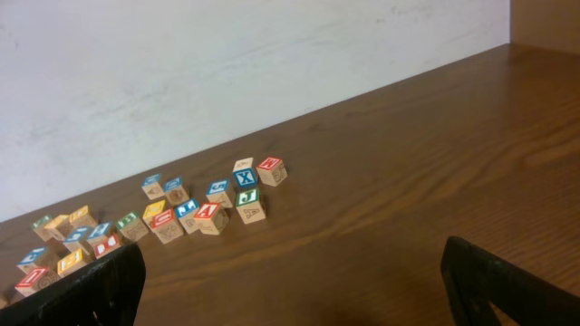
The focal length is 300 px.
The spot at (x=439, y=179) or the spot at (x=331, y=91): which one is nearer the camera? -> spot at (x=439, y=179)
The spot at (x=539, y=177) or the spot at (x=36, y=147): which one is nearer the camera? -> spot at (x=539, y=177)
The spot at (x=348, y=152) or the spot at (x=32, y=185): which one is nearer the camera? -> spot at (x=348, y=152)
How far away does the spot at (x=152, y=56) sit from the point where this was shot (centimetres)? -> 52.9
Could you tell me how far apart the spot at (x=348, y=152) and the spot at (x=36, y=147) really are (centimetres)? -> 59.7
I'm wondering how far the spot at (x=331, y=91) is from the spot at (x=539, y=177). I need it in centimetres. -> 39.1
